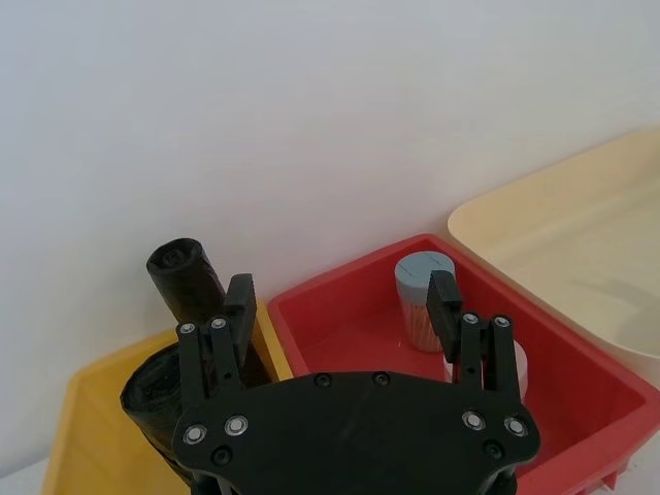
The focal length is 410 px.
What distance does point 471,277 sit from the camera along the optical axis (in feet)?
1.123

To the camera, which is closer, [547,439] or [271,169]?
[547,439]

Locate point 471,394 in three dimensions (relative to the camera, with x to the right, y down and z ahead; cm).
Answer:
(3.9, 4.0, 11.1)

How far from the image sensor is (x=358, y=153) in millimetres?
367

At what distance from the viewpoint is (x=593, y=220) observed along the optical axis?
47.9cm

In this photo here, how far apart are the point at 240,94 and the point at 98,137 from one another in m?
0.107

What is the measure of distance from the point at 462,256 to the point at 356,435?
288mm

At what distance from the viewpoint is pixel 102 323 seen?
34.3 cm

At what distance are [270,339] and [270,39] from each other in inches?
9.27

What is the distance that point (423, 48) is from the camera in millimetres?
349

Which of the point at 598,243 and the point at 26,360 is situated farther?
the point at 598,243

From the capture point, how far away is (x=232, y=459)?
0.096 meters

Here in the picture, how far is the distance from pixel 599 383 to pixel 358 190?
0.238 metres

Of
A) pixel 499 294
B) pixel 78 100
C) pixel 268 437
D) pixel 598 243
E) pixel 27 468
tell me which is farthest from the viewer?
pixel 598 243

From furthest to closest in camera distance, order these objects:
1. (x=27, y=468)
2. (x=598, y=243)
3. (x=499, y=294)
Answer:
(x=598, y=243), (x=27, y=468), (x=499, y=294)

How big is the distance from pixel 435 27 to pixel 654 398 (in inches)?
12.28

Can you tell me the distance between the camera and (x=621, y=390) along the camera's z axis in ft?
0.776

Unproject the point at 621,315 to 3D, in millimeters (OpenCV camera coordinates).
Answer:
(265, 60, 364)

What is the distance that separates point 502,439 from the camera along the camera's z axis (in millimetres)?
99

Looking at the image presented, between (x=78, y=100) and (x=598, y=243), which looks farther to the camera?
(x=598, y=243)

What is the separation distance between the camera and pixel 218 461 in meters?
0.098

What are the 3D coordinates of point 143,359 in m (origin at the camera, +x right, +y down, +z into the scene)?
(-0.166, 0.099, 0.361)

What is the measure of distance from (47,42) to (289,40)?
160 millimetres
